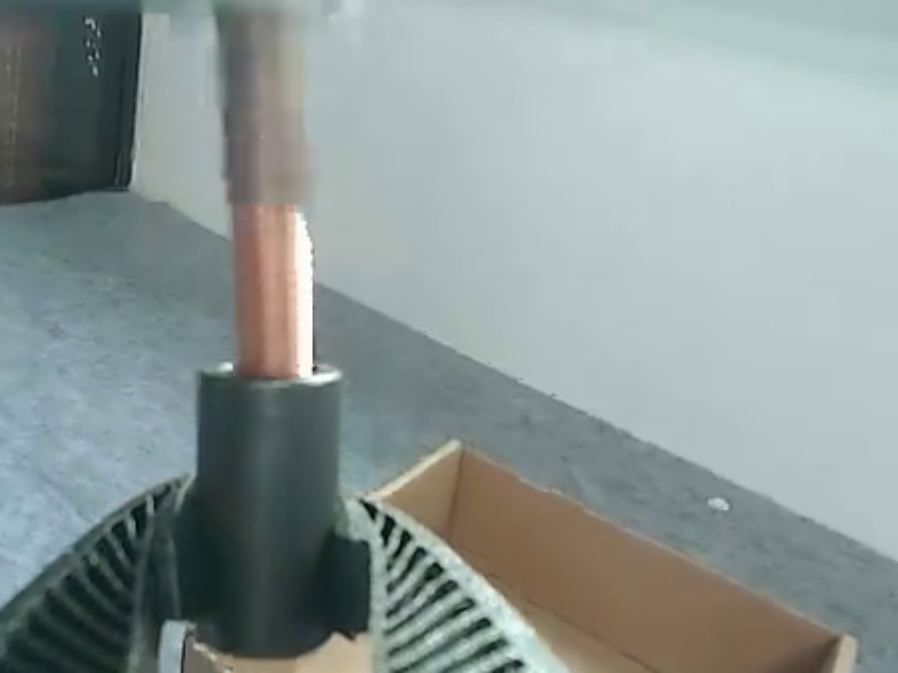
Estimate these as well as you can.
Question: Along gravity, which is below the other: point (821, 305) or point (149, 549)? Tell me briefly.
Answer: It's point (821, 305).

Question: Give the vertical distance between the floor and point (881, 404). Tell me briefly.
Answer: It's 6.9 centimeters up.

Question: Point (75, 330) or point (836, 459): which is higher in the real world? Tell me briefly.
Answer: It's point (836, 459).

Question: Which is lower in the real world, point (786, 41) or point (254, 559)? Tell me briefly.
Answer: It's point (254, 559).

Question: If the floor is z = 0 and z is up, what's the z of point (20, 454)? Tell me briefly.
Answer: Its height is 0.0 centimeters.

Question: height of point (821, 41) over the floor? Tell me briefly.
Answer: It's 21.8 centimeters up.

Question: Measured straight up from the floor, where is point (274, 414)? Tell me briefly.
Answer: Its height is 17.7 centimeters.

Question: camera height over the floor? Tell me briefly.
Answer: It's 22.9 centimeters up.

